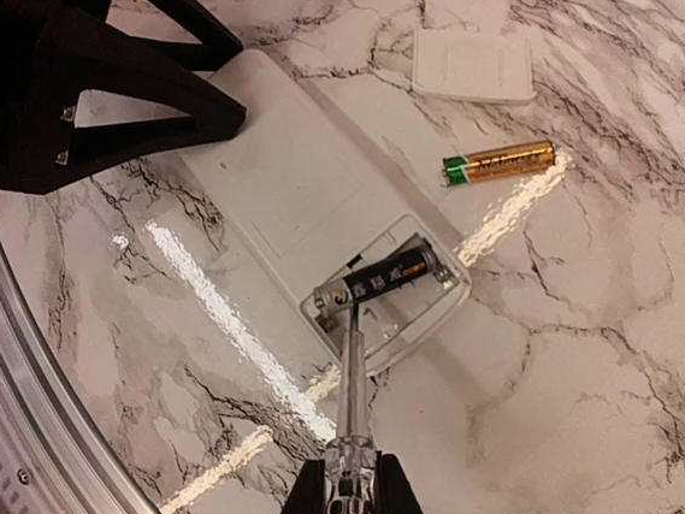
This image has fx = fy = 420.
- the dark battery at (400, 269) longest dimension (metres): 0.04
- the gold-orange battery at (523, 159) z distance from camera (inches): 5
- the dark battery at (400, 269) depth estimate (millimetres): 129
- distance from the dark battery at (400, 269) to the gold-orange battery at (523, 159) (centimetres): 6
